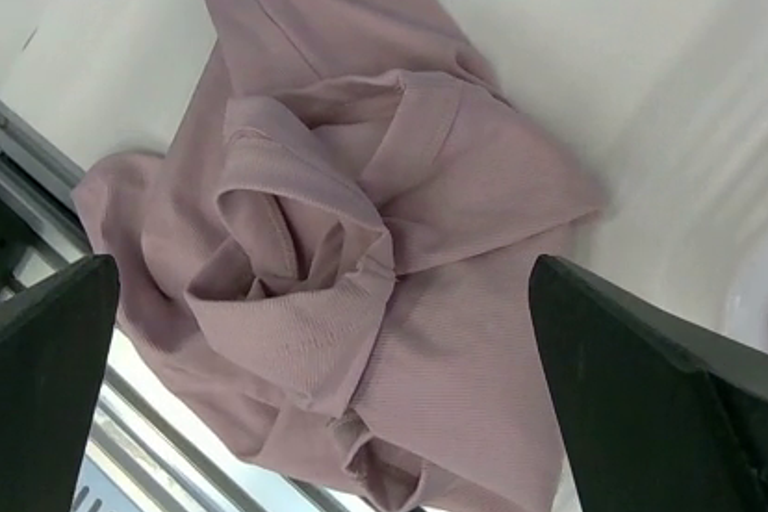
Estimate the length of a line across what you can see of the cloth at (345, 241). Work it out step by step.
Real span ~ 26.7 cm
Edges: (207, 70), (552, 497)
Apparent span = sqrt((552 - 207)**2 + (497 - 70)**2) = 549 px
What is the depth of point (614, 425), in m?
0.109
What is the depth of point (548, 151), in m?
0.314
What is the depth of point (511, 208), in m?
0.314
